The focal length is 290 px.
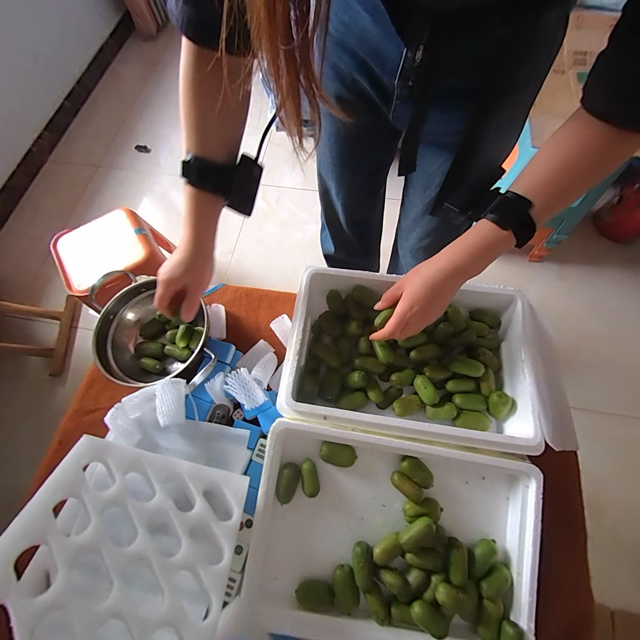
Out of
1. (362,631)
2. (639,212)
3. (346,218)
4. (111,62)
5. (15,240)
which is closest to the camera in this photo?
(362,631)

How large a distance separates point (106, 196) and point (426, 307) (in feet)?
5.49

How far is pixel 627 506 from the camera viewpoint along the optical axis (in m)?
0.99

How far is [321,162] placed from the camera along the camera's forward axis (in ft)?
1.97

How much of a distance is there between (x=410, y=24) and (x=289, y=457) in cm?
51.9

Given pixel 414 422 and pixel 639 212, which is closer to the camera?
pixel 414 422

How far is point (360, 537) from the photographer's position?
37.2cm

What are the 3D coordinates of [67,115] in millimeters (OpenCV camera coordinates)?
(-1484, -1202, 1693)

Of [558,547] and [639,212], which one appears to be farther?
[639,212]

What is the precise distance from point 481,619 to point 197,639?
13.17 inches

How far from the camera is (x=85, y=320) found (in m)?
1.13

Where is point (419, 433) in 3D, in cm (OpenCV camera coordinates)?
(12.6, 14.3, 36.6)

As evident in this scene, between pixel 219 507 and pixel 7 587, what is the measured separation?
0.17 meters

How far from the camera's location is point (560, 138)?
0.30 m

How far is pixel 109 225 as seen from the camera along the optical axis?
3.013 feet

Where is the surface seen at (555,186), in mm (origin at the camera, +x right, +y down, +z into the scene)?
(238, -135, 292)

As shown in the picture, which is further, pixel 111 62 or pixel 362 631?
pixel 111 62

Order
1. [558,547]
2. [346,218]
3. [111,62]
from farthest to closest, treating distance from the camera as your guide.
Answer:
[111,62], [346,218], [558,547]

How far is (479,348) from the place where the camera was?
0.43m

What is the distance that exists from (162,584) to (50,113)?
8.162 ft

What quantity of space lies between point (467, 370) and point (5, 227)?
1.96 metres

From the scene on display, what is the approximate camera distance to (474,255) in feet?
1.13

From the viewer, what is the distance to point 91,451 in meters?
0.32
